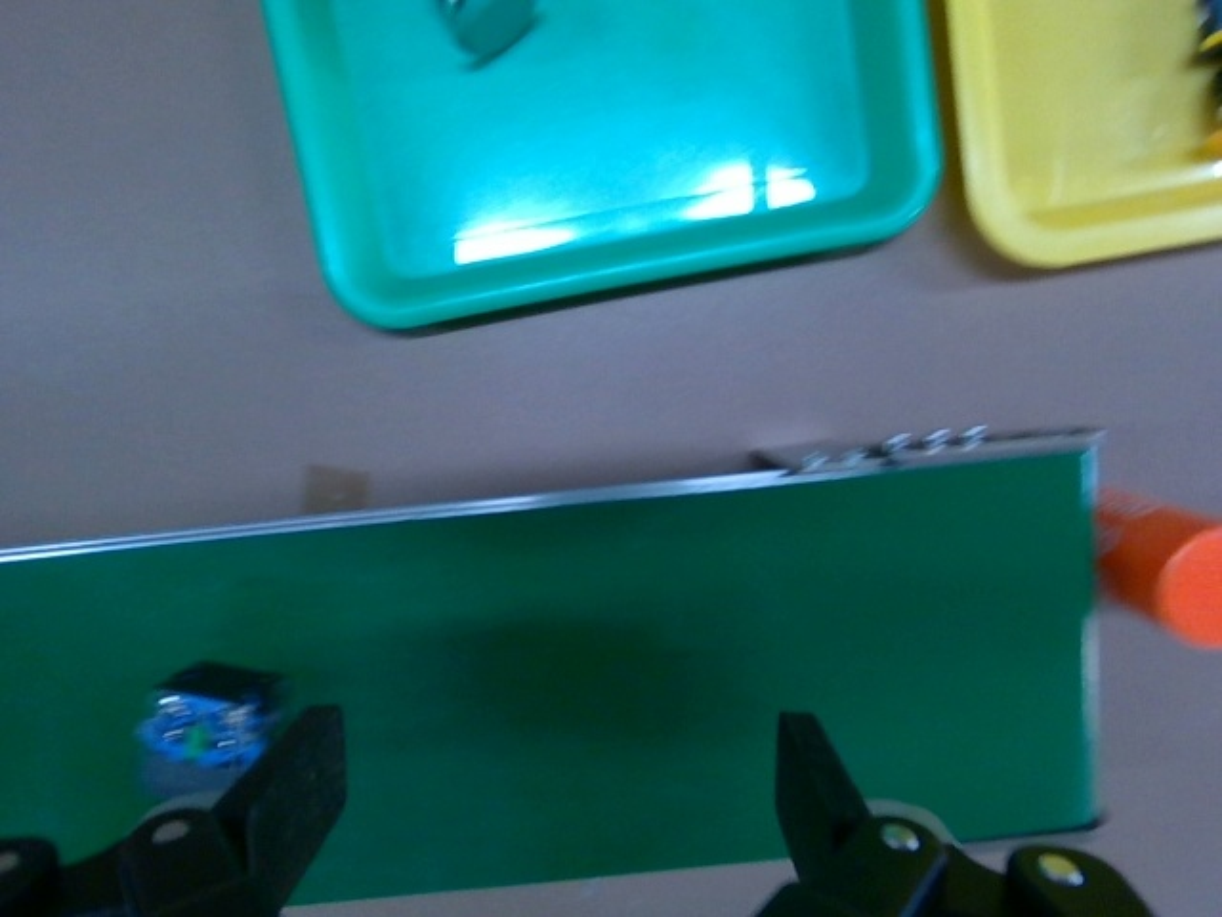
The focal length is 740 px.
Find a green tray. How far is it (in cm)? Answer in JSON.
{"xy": [646, 142], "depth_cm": 31.4}
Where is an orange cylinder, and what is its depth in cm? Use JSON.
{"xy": [1159, 553], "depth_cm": 27.2}
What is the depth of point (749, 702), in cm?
27.5
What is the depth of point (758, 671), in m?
0.273
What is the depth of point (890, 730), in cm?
27.7
